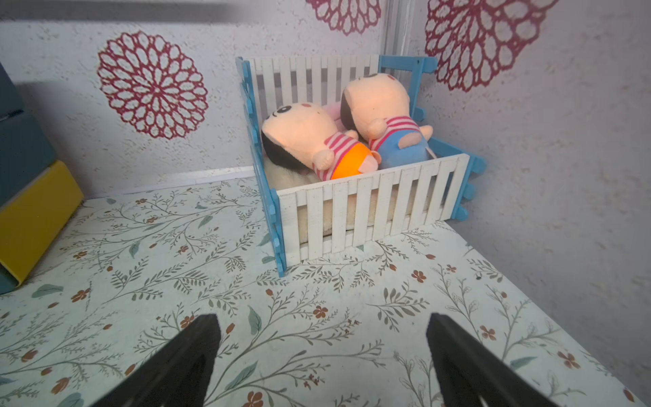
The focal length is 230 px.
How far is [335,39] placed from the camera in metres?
0.466

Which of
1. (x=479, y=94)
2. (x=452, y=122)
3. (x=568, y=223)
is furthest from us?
(x=452, y=122)

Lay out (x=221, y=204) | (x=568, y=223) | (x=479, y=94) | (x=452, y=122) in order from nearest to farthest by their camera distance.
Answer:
1. (x=568, y=223)
2. (x=479, y=94)
3. (x=452, y=122)
4. (x=221, y=204)

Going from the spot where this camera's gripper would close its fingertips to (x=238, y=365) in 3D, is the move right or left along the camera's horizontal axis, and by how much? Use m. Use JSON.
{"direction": "left", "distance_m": 0.077}

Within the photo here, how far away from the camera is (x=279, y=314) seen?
0.802ft

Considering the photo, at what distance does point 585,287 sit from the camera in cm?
23.7

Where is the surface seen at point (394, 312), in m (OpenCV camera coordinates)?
(0.078, 0.114, 0.246)

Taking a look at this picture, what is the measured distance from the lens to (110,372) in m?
0.203

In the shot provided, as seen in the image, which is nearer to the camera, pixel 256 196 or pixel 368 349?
pixel 368 349

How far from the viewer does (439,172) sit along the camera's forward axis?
1.017 ft

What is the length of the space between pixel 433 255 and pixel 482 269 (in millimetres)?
57

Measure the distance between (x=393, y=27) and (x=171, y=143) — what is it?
50.2cm

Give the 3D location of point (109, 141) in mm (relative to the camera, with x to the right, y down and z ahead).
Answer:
(-413, -104, 439)

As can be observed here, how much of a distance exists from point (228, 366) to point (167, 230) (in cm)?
23.8

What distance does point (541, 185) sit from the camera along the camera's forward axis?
0.264 m

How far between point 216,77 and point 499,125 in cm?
48.0

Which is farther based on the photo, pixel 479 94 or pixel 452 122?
pixel 452 122

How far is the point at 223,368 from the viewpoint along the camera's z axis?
0.671 feet

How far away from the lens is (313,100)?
47.5 centimetres

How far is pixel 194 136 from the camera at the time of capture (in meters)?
0.477

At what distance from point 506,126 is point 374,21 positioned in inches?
13.27

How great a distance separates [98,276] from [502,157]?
541 millimetres

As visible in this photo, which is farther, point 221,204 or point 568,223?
point 221,204

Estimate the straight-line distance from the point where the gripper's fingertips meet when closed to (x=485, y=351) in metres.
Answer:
0.056

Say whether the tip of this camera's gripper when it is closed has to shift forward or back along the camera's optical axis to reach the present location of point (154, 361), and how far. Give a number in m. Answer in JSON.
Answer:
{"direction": "back", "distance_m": 0.028}

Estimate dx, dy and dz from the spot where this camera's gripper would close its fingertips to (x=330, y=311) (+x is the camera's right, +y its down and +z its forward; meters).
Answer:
(0.008, 0.063, 0.152)

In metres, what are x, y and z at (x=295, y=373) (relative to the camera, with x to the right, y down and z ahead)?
(-0.024, 0.144, 0.202)
